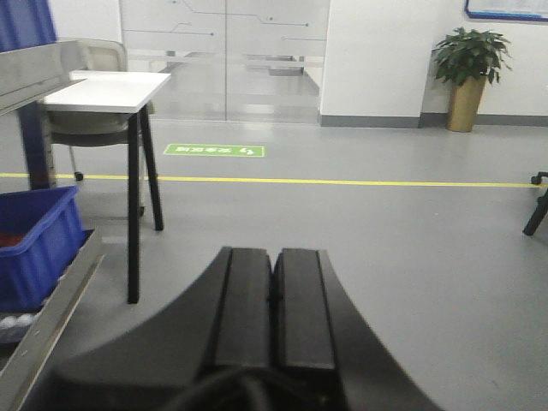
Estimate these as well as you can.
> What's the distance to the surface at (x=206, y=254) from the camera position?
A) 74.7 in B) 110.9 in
A
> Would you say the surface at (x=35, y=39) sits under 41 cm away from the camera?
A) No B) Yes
A
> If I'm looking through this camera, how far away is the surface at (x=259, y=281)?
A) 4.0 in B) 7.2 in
A
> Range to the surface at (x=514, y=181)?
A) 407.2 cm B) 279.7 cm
B
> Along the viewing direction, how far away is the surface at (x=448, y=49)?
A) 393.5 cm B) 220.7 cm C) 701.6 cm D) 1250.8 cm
A
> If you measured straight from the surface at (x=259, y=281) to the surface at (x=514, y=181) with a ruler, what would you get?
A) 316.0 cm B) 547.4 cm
A
